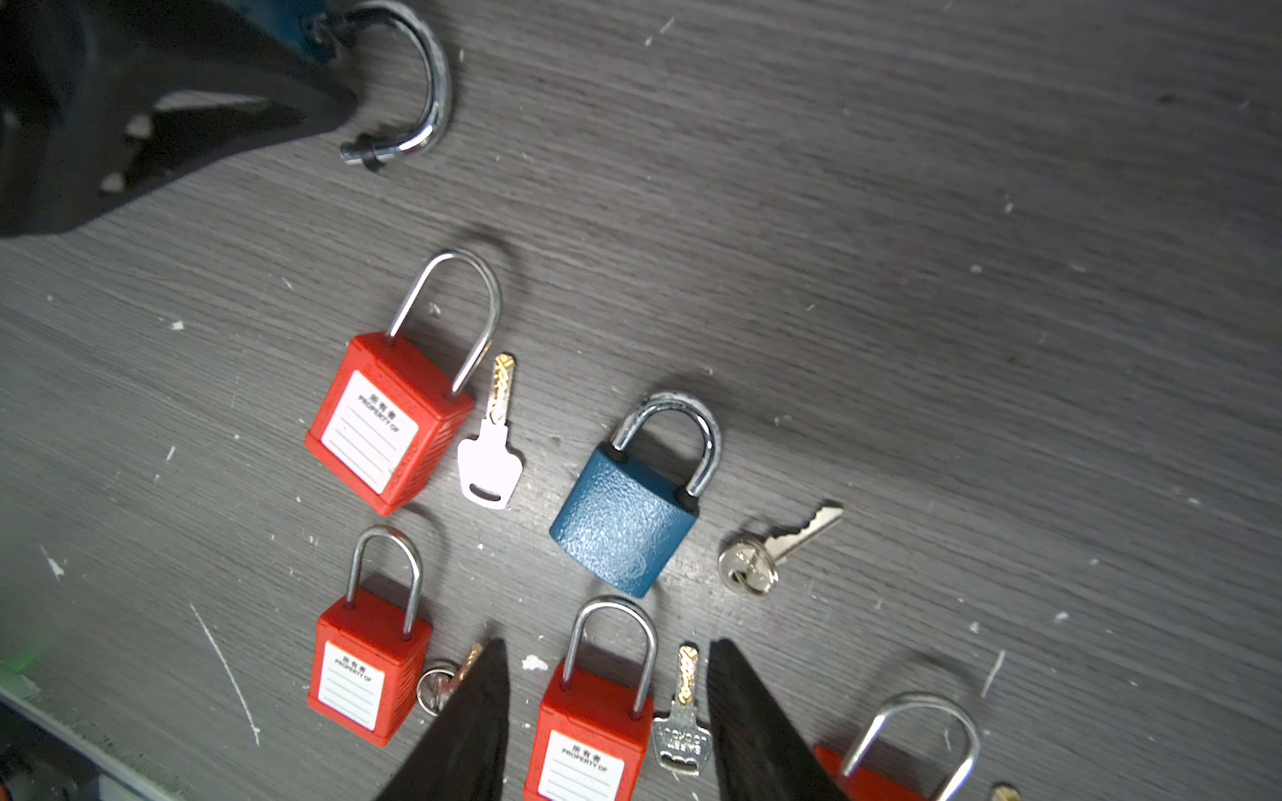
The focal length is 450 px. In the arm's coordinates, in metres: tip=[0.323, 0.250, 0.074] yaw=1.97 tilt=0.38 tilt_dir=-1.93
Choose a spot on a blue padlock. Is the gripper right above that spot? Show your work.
Blue padlock: at (625, 518)
Where the gripper would land: (653, 544)
Gap right in the picture ≈ -0.009 m
Gap up in the picture ≈ 0.008 m
Picture right, in the arm's axes = (cos(yaw), sin(yaw)) = (cos(1.97), sin(1.97)) = (-0.389, 0.921)
Picture up, in the arm's axes = (-sin(yaw), cos(yaw)) = (-0.921, -0.389)
Move = gap right × picture right + gap up × picture up = -0.009 × (-0.389, 0.921) + 0.008 × (-0.921, -0.389) = (-0.004, -0.011) m
New position = tip + move = (0.323, 0.250) + (-0.004, -0.011) = (0.319, 0.239) m
Length of the move = √((-0.004)² + (-0.011)²) = 0.012 m
Lined up (within 0.02 m)? 0.012 < 0.02, so yes
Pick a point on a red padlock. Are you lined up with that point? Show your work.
Red padlock: at (394, 412)
Where the gripper would land: (653, 544)
Gap right in the picture ≈ -0.082 m
Gap up in the picture ≈ 0.037 m
Picture right, in the arm's axes = (cos(yaw), sin(yaw)) = (cos(1.97), sin(1.97)) = (-0.389, 0.921)
Picture up, in the arm's axes = (-sin(yaw), cos(yaw)) = (-0.921, -0.389)
Move = gap right × picture right + gap up × picture up = -0.082 × (-0.389, 0.921) + 0.037 × (-0.921, -0.389) = (-0.002, -0.090) m
New position = tip + move = (0.323, 0.250) + (-0.002, -0.090) = (0.321, 0.160) m
Length of the move = √((-0.002)² + (-0.090)²) = 0.090 m
Lined up (within 0.02 m)? 0.090 ≥ 0.02, so no
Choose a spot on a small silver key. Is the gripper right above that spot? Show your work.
Small silver key: at (678, 738)
Where the gripper would land: (653, 544)
Gap right in the picture ≈ 0.008 m
Gap up in the picture ≈ -0.081 m
Picture right, in the arm's axes = (cos(yaw), sin(yaw)) = (cos(1.97), sin(1.97)) = (-0.389, 0.921)
Picture up, in the arm's axes = (-sin(yaw), cos(yaw)) = (-0.921, -0.389)
Move = gap right × picture right + gap up × picture up = 0.008 × (-0.389, 0.921) + (-0.081) × (-0.921, -0.389) = (0.071, 0.039) m
New position = tip + move = (0.323, 0.250) + (0.071, 0.039) = (0.394, 0.289) m
Length of the move = √(0.071² + 0.039²) = 0.081 m
Lined up (within 0.02 m)? 0.081 ≥ 0.02, so no
